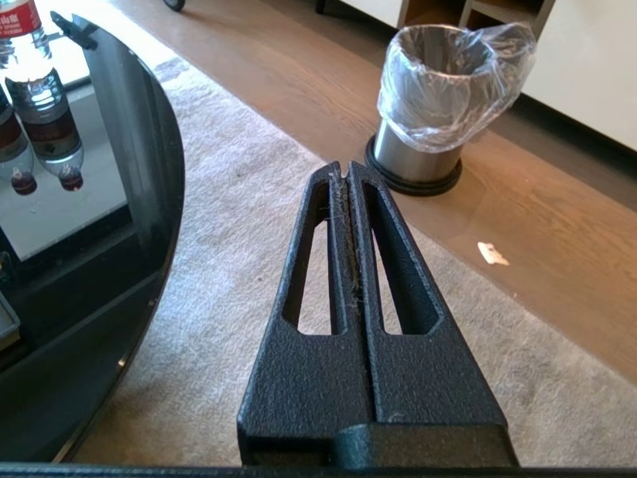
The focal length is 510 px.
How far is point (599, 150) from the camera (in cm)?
128.1
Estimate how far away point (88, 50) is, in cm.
64.9
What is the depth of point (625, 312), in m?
0.97
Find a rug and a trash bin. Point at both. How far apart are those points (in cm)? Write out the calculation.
Rug: at (587, 422), depth ≈ 82.4 cm
Trash bin: at (433, 116), depth ≈ 96.0 cm
Gap across the image ≈ 56.7 cm
Depth gap = 96.0 - 82.4 = 13.6 cm
Total distance = sqrt(gap across the image^2 + depth gap^2) = sqrt(56.7^2 + 13.6^2) = 58.3 cm
